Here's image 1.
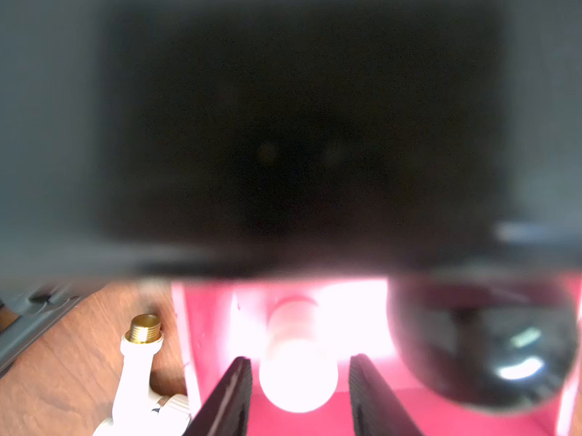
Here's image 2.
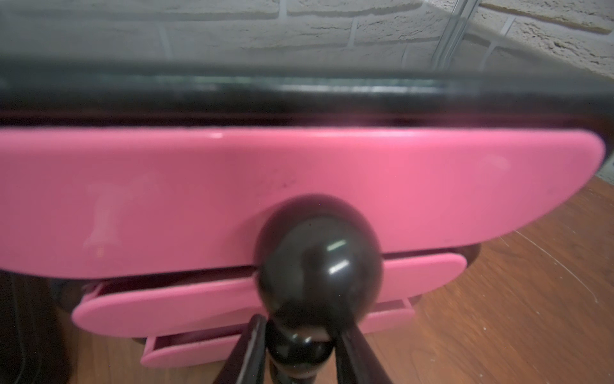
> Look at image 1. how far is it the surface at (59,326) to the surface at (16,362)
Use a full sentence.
From the surface at (59,326) to the surface at (16,362) it is 0.052 meters.
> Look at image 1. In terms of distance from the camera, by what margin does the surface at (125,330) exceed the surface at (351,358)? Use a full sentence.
How much farther the surface at (125,330) is than the surface at (351,358) from the camera: 0.127 meters.
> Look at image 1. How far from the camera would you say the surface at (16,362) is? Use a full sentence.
Judging by eye, the surface at (16,362) is 0.223 meters from the camera.
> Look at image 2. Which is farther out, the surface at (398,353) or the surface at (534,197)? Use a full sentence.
Measured from the camera, the farther of the surface at (398,353) and the surface at (534,197) is the surface at (398,353).
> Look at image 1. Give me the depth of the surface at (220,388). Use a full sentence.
The z-distance from the camera to the surface at (220,388) is 0.072 meters.
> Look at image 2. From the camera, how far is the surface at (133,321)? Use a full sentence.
In camera coordinates, the surface at (133,321) has a depth of 0.088 meters.
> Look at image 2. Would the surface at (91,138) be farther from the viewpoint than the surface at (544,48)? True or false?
false
